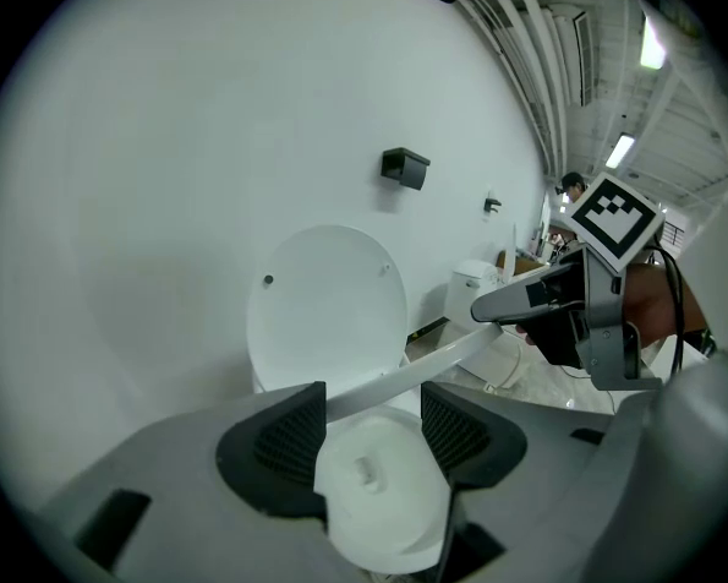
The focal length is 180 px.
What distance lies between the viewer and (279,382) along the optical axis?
343mm

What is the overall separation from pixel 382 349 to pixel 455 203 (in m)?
1.038

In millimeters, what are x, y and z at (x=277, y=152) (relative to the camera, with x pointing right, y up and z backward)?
(-252, 398, -432)

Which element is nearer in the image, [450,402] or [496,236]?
[450,402]

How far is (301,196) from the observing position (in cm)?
53.0

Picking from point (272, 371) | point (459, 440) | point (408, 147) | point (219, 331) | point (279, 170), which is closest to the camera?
point (459, 440)

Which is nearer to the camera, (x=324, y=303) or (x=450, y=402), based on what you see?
(x=450, y=402)

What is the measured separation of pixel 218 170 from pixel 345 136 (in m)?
0.410

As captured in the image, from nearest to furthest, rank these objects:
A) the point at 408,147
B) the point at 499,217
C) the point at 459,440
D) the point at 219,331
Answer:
the point at 459,440
the point at 219,331
the point at 408,147
the point at 499,217

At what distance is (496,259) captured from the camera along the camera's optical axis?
75.80 inches

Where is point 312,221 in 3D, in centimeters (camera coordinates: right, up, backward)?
(-17.1, 23.3, -58.3)

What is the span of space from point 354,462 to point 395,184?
1.039 m

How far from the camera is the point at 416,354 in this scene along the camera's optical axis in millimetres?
1199

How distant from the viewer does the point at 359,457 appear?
467 mm

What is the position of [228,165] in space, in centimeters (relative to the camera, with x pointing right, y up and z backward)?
(-36.4, 33.3, -37.4)

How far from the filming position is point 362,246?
15.08 inches

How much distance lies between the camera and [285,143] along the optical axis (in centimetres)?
43.4

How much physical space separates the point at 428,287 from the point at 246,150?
3.740 feet

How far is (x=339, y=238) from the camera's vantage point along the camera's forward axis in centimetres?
35.6

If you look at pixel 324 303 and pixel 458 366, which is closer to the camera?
pixel 324 303

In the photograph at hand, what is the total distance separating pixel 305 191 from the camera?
0.529 m

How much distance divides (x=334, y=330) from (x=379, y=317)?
11.3 cm

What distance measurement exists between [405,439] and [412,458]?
0.194ft
